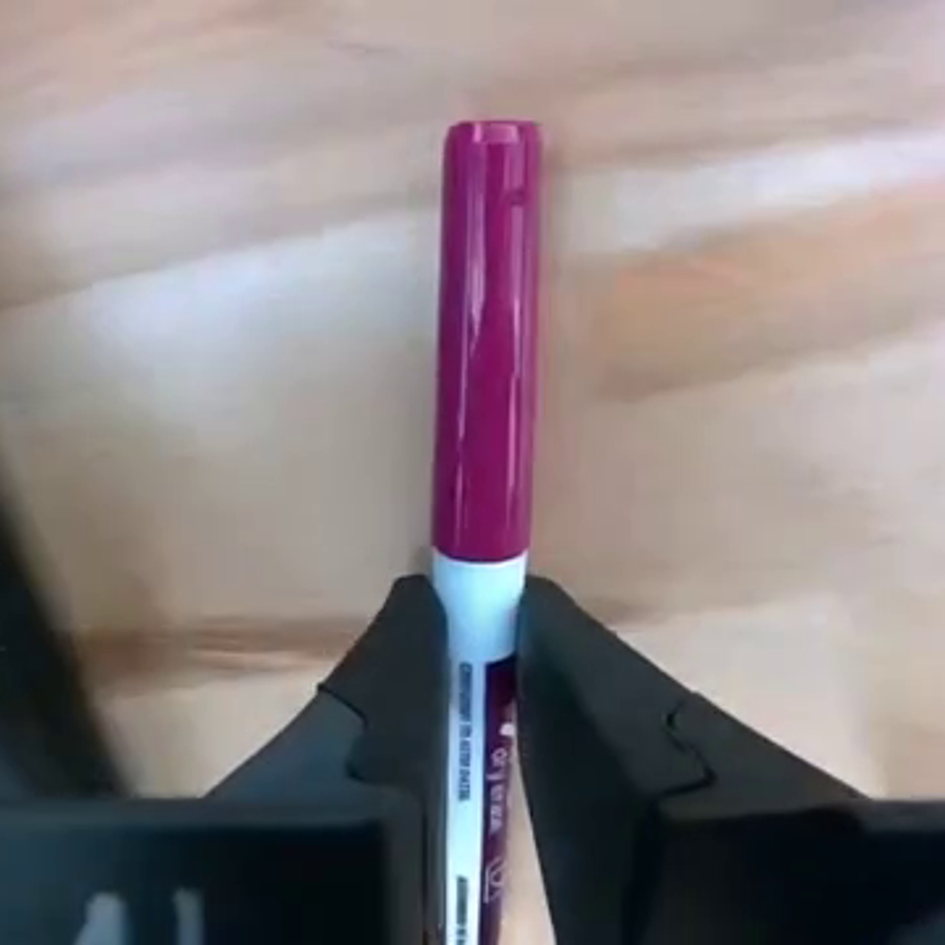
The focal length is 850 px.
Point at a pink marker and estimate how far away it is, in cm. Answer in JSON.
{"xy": [492, 153], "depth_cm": 8.3}
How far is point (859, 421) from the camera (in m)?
0.091
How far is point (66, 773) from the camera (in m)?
0.119
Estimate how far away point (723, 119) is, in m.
0.082
